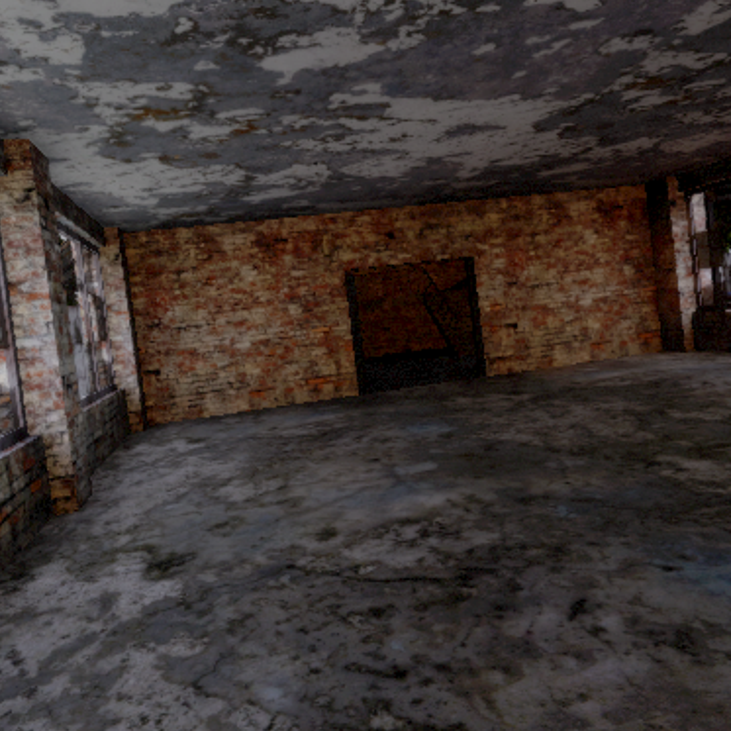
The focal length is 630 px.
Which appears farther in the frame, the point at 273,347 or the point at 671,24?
the point at 273,347

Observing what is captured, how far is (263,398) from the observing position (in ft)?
35.1

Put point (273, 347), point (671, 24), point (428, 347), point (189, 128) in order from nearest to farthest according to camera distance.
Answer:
point (671, 24), point (189, 128), point (273, 347), point (428, 347)

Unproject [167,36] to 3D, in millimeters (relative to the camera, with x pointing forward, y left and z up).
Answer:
(3664, 1208, 2003)

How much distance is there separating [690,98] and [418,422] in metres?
4.57

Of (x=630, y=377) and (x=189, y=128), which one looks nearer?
(x=189, y=128)

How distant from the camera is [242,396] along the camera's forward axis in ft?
34.8

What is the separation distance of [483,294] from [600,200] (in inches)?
116

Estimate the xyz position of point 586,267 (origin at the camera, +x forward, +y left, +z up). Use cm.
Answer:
(1192, -412, 186)

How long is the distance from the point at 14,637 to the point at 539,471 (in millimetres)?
3690

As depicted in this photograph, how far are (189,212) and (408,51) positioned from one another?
18.1 ft

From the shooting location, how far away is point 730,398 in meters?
7.03

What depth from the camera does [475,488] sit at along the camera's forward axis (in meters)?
4.74

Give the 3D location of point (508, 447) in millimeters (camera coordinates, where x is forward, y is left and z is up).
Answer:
(5913, -1305, -750)

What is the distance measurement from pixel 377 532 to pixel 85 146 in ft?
13.9

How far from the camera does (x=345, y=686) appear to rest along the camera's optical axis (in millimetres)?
2411

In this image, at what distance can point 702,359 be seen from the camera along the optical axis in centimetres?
1047

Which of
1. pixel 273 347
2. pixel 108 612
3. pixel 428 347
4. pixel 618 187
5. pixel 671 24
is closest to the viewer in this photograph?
pixel 108 612

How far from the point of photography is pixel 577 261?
11.9 meters

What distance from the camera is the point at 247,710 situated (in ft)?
7.62

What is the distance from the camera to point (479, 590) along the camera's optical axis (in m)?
3.09

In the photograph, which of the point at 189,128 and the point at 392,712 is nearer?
the point at 392,712

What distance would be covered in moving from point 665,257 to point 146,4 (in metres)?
10.9
